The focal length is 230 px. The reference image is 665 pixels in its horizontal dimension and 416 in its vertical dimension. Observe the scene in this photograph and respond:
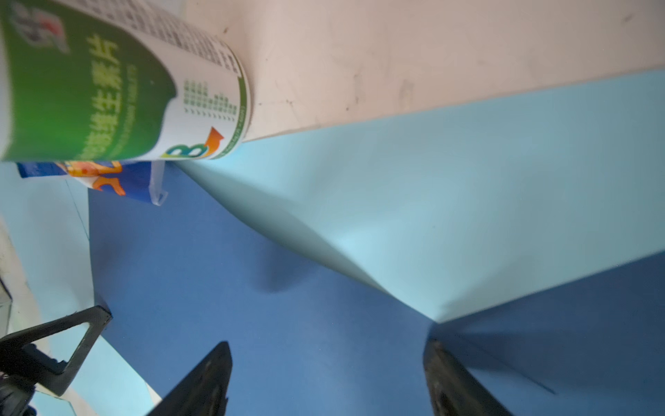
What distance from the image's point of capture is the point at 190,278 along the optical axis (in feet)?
0.530

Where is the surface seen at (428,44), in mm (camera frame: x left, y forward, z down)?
(-34, 78, -54)

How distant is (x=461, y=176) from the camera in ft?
0.269

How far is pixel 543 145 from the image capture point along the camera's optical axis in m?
0.071

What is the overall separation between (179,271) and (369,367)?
0.139m

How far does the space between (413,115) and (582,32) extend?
0.045 metres

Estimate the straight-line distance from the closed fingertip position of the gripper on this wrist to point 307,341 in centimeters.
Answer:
3.8

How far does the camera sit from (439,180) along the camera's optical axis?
8.5cm

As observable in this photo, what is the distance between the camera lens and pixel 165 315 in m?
0.187

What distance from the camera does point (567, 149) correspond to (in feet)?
0.227

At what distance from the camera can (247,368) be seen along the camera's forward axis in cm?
15.7

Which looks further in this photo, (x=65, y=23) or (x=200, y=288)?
(x=200, y=288)

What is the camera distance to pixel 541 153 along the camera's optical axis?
72mm

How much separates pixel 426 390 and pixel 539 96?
0.374 ft

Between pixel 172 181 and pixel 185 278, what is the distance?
6.3cm

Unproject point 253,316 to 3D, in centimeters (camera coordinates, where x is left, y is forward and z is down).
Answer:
(4.5, 14.3, 5.7)

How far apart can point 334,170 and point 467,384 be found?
8.3cm

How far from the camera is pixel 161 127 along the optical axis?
0.256 feet

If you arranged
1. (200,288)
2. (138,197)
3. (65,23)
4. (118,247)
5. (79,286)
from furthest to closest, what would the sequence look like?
(79,286)
(118,247)
(200,288)
(138,197)
(65,23)

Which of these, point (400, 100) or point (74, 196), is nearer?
point (400, 100)

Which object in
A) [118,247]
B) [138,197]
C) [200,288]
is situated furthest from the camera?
[118,247]

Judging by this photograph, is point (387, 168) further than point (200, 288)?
No

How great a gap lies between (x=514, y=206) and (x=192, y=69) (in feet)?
0.388

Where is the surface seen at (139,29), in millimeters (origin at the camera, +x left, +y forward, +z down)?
(53, 66, -50)

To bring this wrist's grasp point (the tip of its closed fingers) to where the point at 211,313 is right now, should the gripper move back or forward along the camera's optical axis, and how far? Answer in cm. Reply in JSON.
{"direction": "forward", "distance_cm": 6.5}

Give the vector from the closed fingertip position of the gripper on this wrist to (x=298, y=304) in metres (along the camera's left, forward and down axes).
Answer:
(0.016, 0.031, -0.006)

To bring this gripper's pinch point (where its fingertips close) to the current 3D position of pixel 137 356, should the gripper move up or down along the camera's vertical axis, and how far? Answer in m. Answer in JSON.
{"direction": "down", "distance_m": 0.076}
